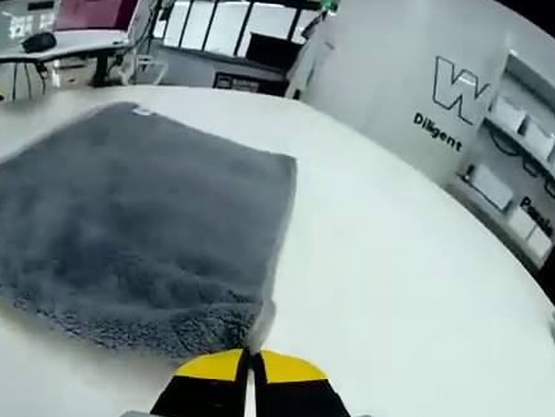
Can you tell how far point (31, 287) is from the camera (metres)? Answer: 0.10 metres.
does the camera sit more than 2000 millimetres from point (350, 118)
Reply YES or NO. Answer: YES.
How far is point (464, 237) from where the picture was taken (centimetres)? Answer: 51 centimetres.
